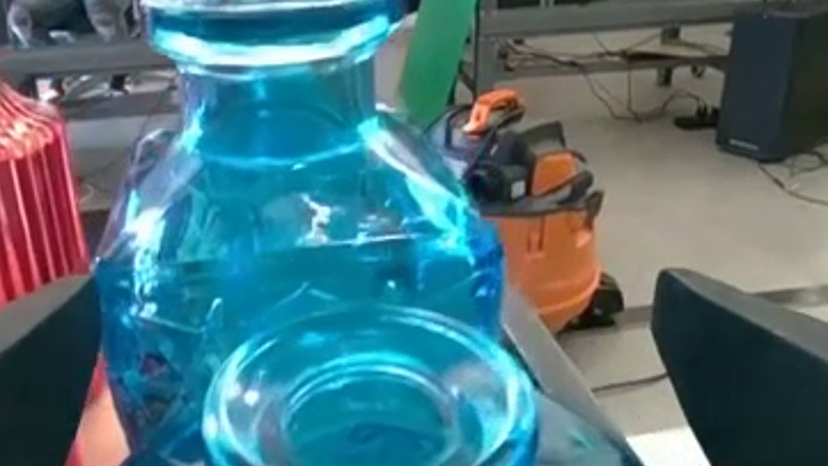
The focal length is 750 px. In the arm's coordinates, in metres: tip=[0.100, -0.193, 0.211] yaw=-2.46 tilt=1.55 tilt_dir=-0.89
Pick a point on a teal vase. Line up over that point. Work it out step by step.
Teal vase: pixel (308, 221)
Going straight down, the gripper lands at: (383, 302)
Offset right in the image ≈ -0.010 m
Offset up in the image ≈ 0.008 m
Image right, in the arm's axes = (cos(yaw), sin(yaw)) = (cos(-2.46), sin(-2.46)) = (-0.777, -0.630)
Image up, in the arm's axes = (-sin(yaw), cos(yaw)) = (0.630, -0.777)
Move = offset right × image right + offset up × image up = -0.010 × (-0.777, -0.630) + 0.008 × (0.630, -0.777) = (0.013, 0.000) m
Goal = tip + move = (0.100, -0.193) + (0.013, 0.000) = (0.113, -0.193) m
Distance to move = √(0.013² + 0.000²) = 0.013 m
Already lined up (within 0.02 m)? 0.013 < 0.02, so yes
